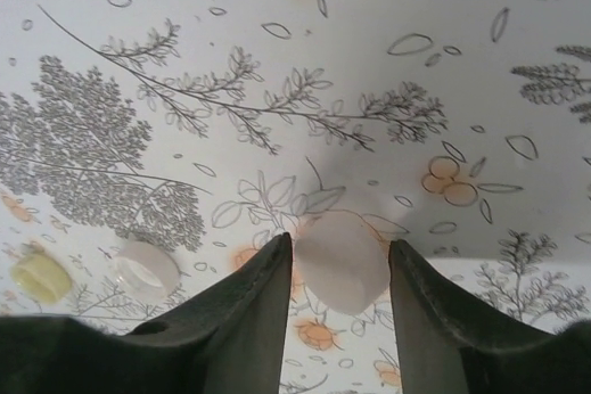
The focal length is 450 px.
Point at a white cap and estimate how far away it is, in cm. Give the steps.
Location: (146, 272)
Edge pixels: (122, 248), (168, 294)
Span in the image = √((168 - 122)² + (294 - 248)²) = 65 px
Actual span ≈ 3.0 cm
Depth = focal length · actual span / span in the image = 450 · 3.0 / 65 = 20.8 cm
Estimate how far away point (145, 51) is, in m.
0.138
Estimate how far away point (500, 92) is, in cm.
10.8
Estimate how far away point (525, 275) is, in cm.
13.8
